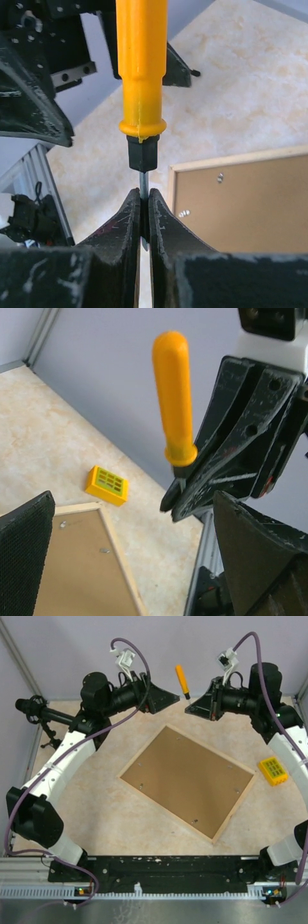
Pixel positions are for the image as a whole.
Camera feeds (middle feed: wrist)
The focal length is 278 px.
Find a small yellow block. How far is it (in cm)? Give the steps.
Location: (106, 484)
Edge pixels: (88, 477), (127, 495)
Size in the image = √((127 − 88)² + (495 − 477)²) = 43 px
Physical size ≈ 10.6 cm
Depth = focal length × physical size ÷ size in the image = 278 × 10.6 ÷ 43 = 68.5 cm
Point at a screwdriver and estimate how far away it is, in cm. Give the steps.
Location: (173, 397)
Edge pixels: (161, 412), (191, 409)
Size in the image = √((191 − 161)² + (412 − 409)²) = 30 px
Physical size ≈ 1.5 cm
Depth = focal length × physical size ÷ size in the image = 278 × 1.5 ÷ 30 = 13.9 cm
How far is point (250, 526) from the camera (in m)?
0.10
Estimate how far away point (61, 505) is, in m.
0.58
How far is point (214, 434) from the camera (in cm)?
19.8
